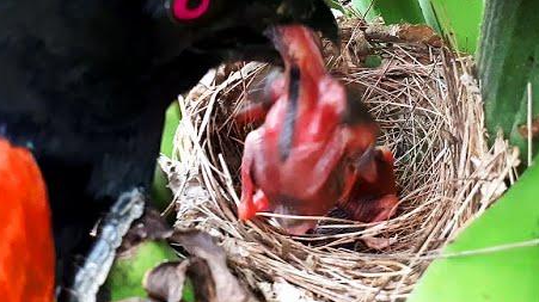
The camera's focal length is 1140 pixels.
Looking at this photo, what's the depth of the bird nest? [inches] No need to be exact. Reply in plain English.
About 14 inches from the camera.
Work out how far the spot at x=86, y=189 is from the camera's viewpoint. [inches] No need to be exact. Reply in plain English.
10 inches.
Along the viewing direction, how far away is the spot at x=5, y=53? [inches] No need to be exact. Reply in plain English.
Approximately 10 inches.
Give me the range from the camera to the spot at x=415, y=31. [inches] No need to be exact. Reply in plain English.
Its depth is about 14 inches.
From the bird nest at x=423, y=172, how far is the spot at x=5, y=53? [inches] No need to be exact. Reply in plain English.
The distance is about 6 inches.
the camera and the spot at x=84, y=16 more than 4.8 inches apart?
yes
